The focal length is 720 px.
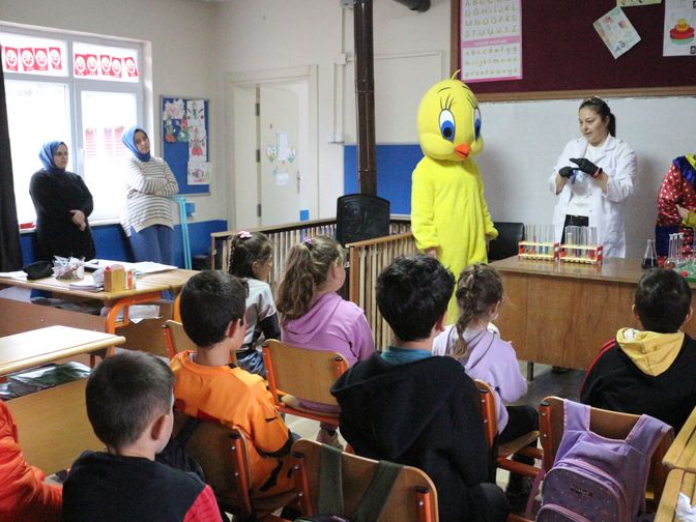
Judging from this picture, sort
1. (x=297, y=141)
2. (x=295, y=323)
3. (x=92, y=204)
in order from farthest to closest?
(x=297, y=141) > (x=92, y=204) > (x=295, y=323)

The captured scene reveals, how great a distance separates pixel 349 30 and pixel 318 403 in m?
4.42

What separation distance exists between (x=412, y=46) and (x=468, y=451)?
4669 millimetres

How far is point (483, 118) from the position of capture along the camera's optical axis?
5.43 meters

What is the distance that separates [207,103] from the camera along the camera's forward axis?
23.0 feet

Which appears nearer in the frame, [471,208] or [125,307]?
[125,307]

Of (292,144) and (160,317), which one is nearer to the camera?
(160,317)

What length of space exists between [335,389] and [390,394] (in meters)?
0.15

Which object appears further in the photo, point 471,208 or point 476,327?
point 471,208

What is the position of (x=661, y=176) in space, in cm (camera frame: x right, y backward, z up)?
(208, -473, 56)

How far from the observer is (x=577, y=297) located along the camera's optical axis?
3.43 meters

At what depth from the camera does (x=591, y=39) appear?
16.2ft

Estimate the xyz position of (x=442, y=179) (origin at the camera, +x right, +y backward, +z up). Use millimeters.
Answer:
(583, -4405, 500)

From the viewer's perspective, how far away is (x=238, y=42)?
6861mm

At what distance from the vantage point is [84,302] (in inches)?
152

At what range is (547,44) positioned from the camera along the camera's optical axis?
510 centimetres

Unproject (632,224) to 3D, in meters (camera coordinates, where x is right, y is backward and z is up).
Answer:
(1.94, -4.88, 0.25)

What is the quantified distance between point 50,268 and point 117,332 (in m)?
0.63

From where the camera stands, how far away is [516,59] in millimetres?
5243

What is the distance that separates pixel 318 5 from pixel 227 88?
130 cm

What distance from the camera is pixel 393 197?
596 centimetres

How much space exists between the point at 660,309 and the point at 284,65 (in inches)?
203

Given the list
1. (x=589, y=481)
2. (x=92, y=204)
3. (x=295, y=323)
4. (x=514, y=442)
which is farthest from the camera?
(x=92, y=204)
